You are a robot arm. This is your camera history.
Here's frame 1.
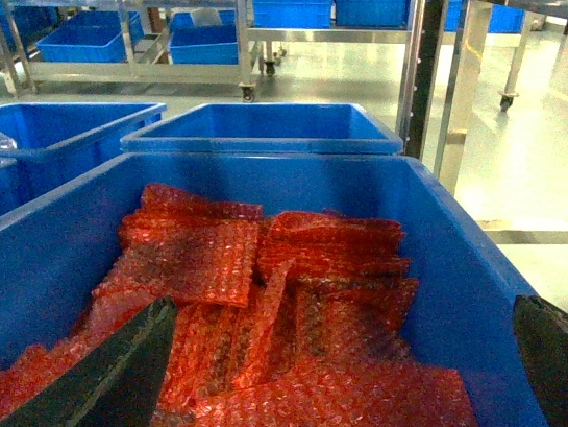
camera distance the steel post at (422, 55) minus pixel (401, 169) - 0.210m
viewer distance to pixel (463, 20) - 0.661m
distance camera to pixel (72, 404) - 0.067m
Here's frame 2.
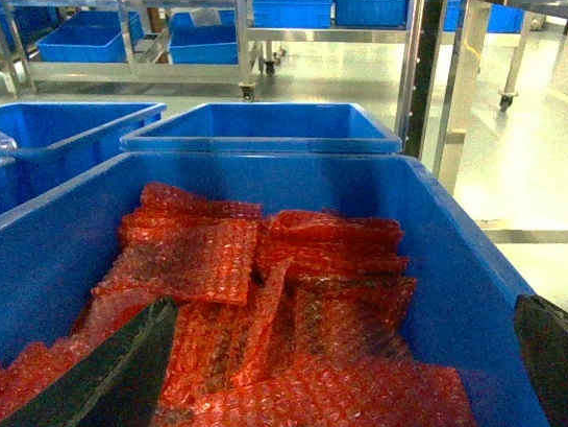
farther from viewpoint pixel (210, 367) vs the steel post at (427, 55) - the steel post at (427, 55)
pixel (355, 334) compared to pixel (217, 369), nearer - pixel (217, 369)
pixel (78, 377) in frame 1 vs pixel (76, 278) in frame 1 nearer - pixel (78, 377) in frame 1
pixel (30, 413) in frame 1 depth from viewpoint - 0.066m
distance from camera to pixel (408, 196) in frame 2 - 0.434m
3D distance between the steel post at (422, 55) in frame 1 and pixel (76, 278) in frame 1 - 0.614m
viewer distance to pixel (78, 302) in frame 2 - 0.375m
